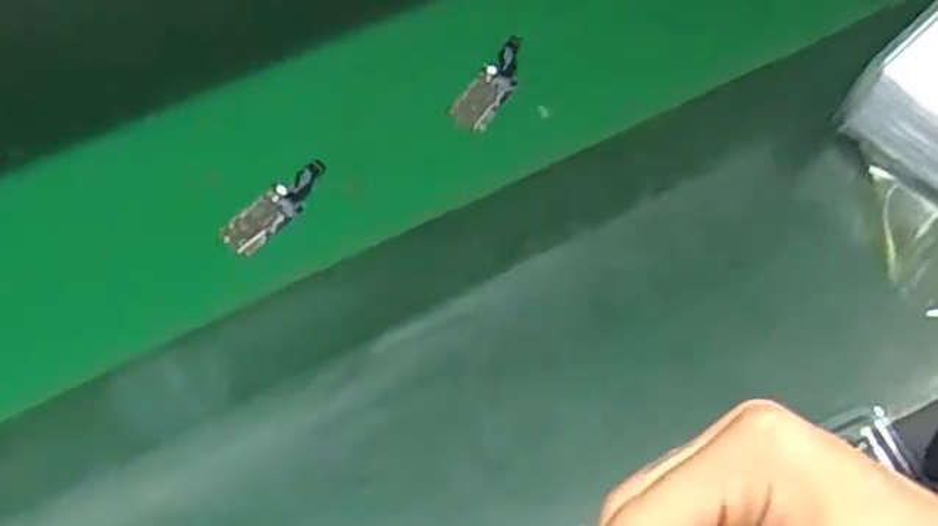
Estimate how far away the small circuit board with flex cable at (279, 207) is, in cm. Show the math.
Edge pixels: (227, 246), (326, 167)
Actual size ≈ 6.1 cm
Size in the image = √((326 − 227)² + (246 − 167)²) = 127 px
Focal length ≈ 920 px
Distance = focal length × actual size ÷ size in the image = 920 × 6.1 ÷ 127 = 44.2 cm
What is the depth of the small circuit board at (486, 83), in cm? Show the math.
Edge pixels: (521, 38), (457, 125)
Actual size ≈ 5.5 cm
Size in the image = √((521 − 457)² + (125 − 38)²) = 108 px
Distance = focal length × actual size ÷ size in the image = 920 × 5.5 ÷ 108 = 46.9 cm
